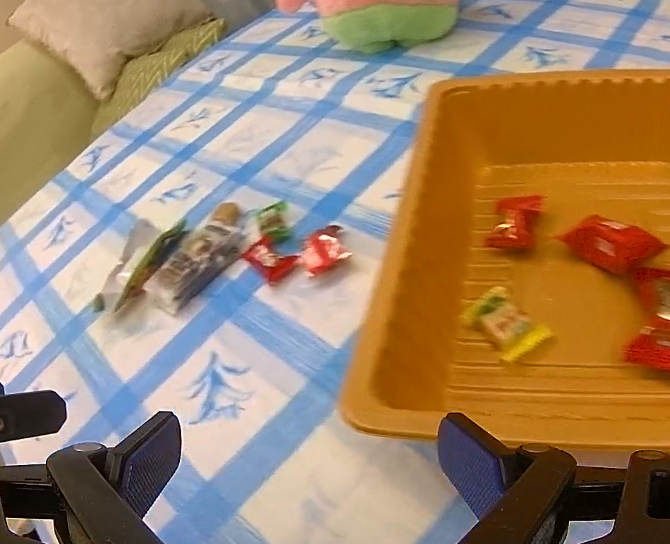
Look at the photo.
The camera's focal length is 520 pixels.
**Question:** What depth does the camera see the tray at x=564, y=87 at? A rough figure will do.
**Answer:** Estimated at 33 cm.

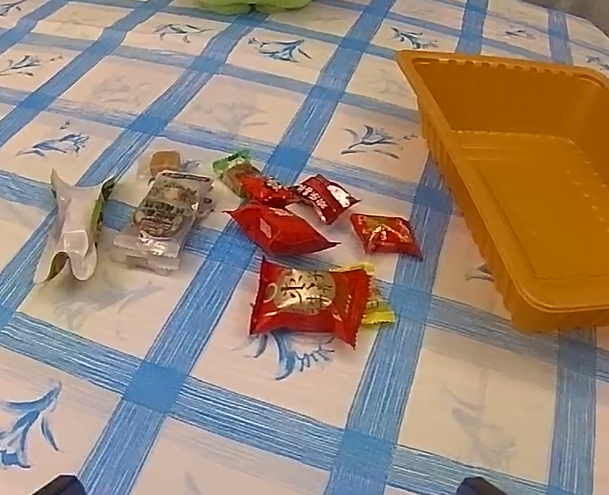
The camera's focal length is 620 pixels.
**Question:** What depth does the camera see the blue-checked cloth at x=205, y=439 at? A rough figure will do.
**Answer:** Estimated at 31 cm.

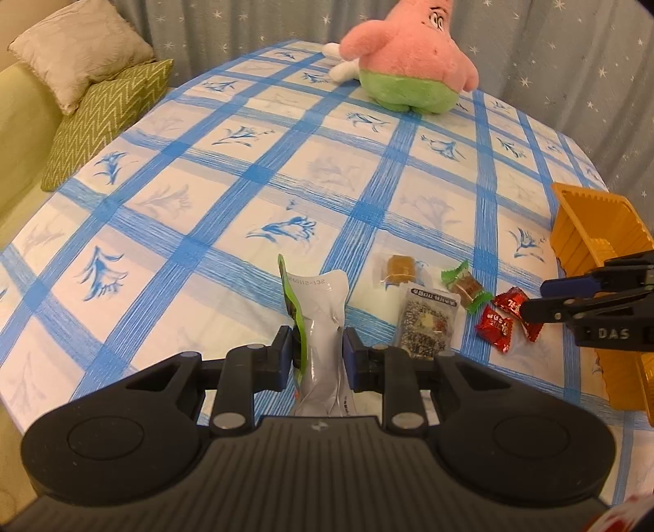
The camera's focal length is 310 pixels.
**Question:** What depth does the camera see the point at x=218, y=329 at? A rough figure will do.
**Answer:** Estimated at 20 cm.

